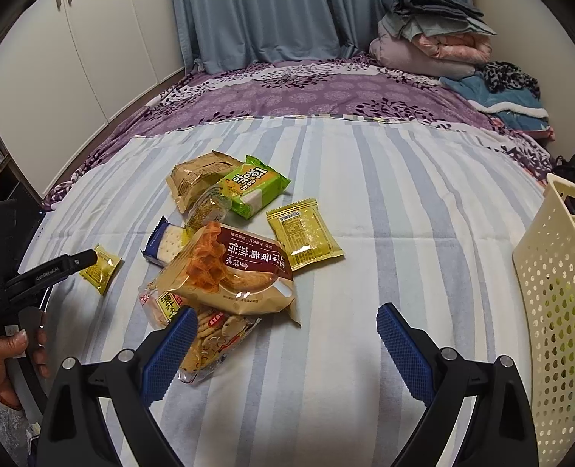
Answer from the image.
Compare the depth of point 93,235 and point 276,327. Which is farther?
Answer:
point 93,235
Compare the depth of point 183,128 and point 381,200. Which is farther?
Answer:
point 183,128
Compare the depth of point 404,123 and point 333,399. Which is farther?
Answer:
point 404,123
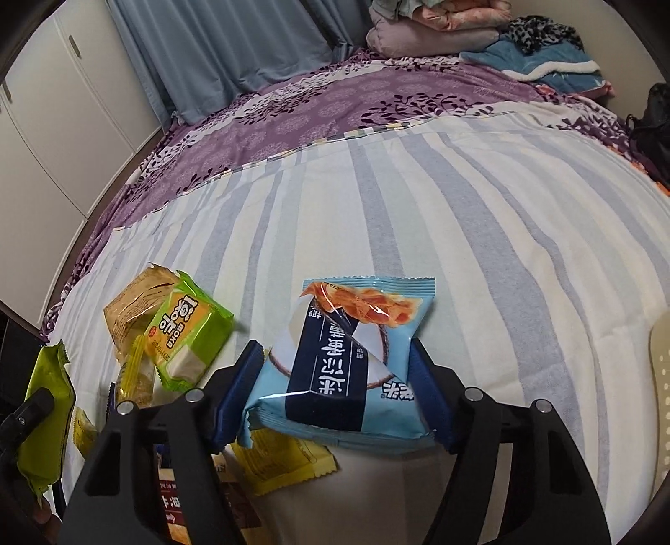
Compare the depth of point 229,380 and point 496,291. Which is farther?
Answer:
point 496,291
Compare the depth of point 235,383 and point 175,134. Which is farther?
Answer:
point 175,134
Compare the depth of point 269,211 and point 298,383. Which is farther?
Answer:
point 269,211
